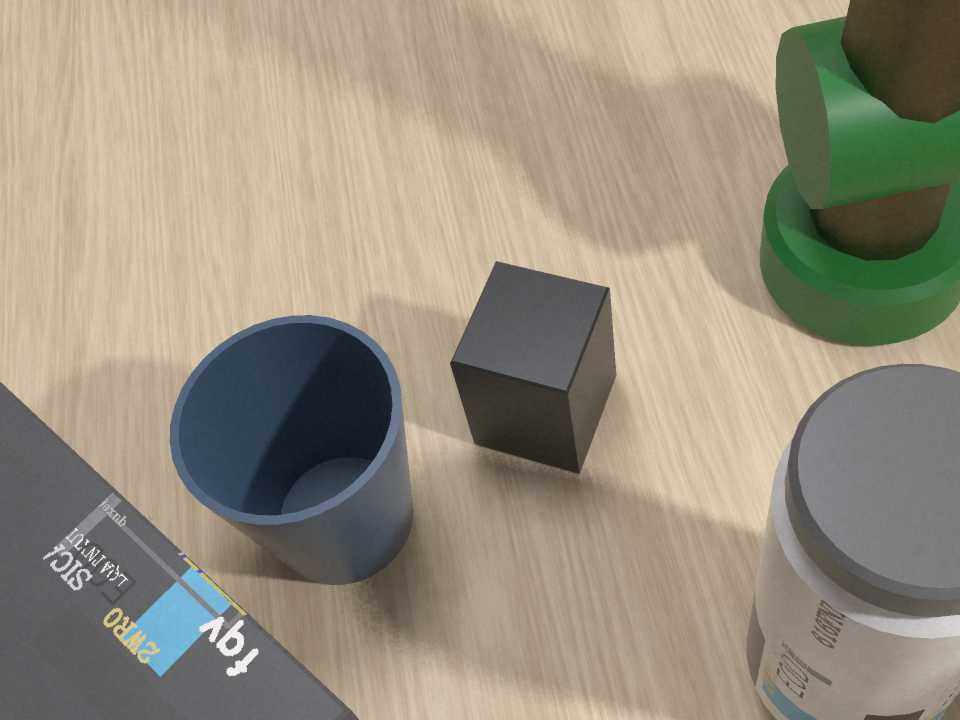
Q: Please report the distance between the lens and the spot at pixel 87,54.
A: 59.7cm
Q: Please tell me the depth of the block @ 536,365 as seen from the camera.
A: 39.6cm
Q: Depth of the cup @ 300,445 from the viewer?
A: 44.1cm
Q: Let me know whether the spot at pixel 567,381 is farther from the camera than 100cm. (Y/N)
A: N
